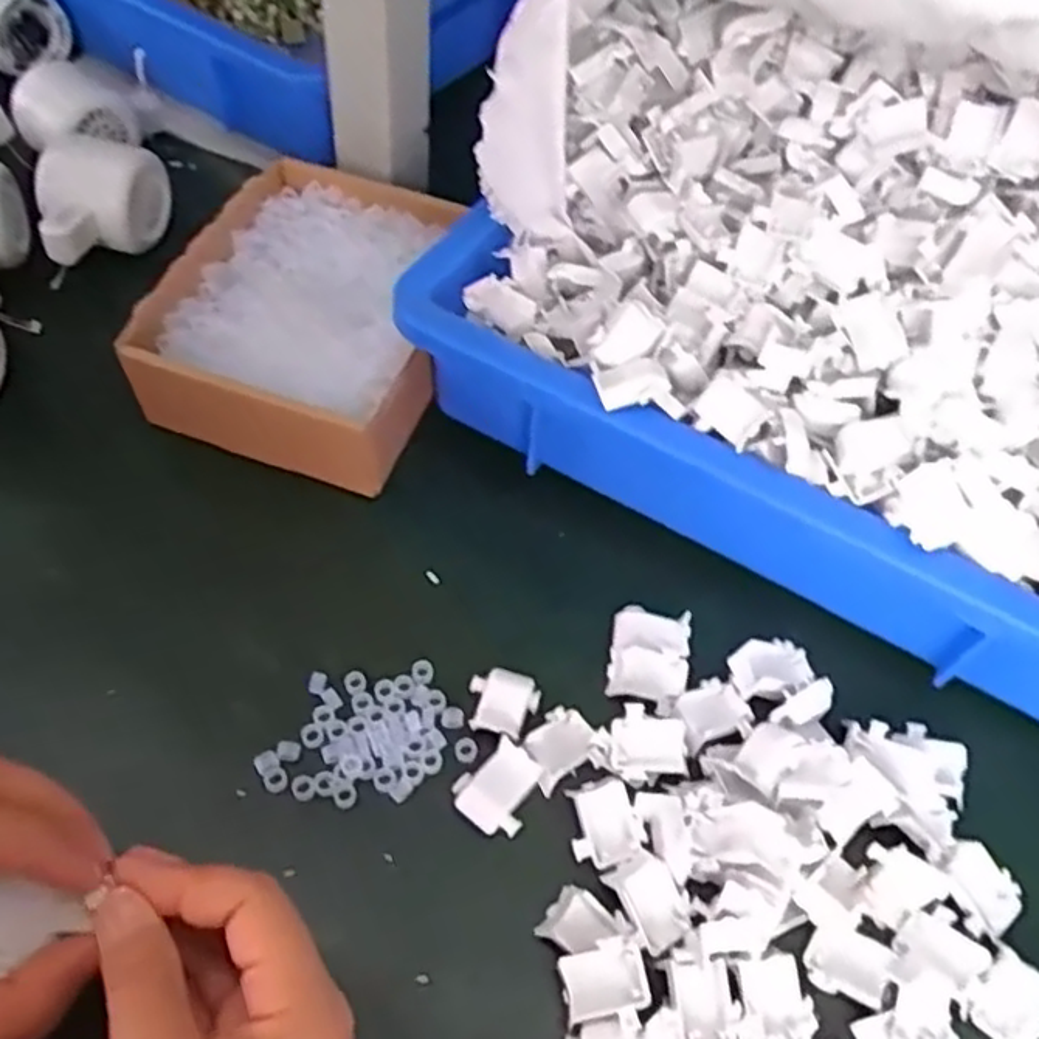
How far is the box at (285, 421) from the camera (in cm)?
48.8
